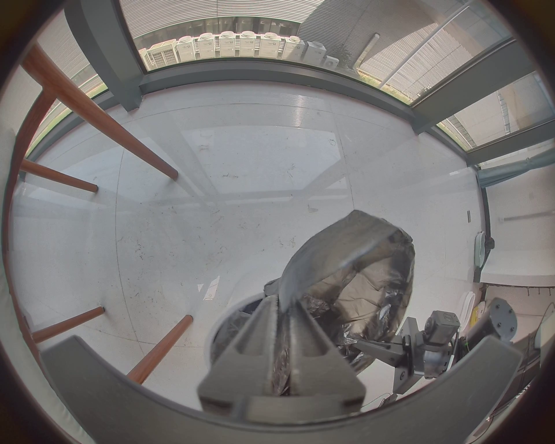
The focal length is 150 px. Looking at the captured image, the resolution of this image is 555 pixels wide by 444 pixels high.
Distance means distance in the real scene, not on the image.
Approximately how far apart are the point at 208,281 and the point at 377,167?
69.1 cm

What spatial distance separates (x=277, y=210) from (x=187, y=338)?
1.545 feet

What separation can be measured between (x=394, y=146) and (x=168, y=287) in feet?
3.26

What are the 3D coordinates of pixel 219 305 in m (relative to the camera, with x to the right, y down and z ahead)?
(-0.158, 0.225, 0.363)

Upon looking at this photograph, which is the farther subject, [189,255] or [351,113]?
[351,113]

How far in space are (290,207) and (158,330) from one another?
55.4cm

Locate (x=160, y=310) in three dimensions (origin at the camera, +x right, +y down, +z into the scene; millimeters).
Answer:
(-340, 254, 326)

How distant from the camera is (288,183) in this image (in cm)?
42.2

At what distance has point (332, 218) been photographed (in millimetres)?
443

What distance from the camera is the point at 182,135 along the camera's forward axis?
37.0 centimetres

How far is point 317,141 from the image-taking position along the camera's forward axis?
44.9 centimetres

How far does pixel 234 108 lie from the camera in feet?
1.33

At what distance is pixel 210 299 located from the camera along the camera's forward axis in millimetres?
359

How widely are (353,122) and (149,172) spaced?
73.6 centimetres

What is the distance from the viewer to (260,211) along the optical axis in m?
0.40

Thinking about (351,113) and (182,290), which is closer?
(182,290)

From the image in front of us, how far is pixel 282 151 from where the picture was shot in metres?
0.42

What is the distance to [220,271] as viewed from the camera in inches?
14.60

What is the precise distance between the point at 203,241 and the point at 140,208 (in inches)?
8.70

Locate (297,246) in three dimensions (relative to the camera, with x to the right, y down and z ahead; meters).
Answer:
(0.056, 0.068, 0.421)
